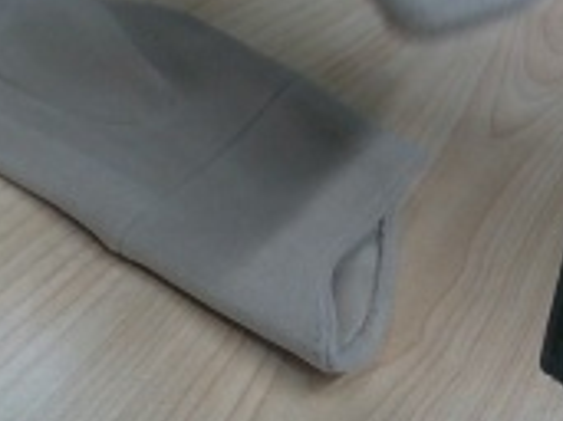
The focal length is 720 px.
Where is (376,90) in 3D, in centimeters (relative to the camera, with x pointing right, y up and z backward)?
(3.1, 4.1, -25.4)

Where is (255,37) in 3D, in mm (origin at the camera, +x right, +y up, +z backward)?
(-10, 62, -259)

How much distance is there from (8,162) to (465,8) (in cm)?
11.6

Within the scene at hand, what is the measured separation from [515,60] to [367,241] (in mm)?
133

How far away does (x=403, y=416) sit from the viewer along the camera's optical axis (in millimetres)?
162

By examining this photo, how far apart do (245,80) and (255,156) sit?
3.7 cm

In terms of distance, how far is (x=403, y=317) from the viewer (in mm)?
183

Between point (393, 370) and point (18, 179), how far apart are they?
0.340 ft

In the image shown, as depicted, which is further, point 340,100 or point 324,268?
point 340,100

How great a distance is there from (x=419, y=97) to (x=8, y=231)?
151 millimetres

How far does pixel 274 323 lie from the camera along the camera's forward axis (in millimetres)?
165

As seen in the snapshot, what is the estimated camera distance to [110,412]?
0.465 feet

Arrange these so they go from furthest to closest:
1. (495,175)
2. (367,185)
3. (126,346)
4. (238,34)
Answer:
(238,34), (495,175), (367,185), (126,346)

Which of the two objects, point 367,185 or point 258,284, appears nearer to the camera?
point 258,284

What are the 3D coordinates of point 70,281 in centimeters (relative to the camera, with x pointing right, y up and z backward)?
(-4.9, -1.7, -16.2)

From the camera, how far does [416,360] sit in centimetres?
17.4

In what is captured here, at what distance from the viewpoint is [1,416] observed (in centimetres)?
13.4

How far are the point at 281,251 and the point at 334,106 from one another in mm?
69

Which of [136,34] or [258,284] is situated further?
[136,34]

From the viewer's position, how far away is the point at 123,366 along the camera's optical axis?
0.492 ft

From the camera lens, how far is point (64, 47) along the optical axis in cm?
22.2

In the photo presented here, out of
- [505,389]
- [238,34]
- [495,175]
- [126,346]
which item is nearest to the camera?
[126,346]

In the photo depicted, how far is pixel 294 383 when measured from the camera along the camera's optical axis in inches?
6.30
